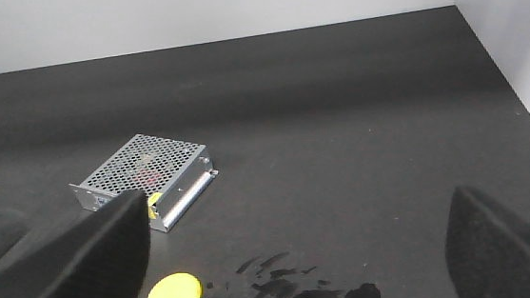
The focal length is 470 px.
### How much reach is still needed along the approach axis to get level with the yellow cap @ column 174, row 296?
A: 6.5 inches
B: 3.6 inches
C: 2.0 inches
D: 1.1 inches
A

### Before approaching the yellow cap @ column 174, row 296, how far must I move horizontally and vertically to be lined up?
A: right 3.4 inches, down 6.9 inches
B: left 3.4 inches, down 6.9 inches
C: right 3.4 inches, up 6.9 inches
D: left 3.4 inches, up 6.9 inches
B

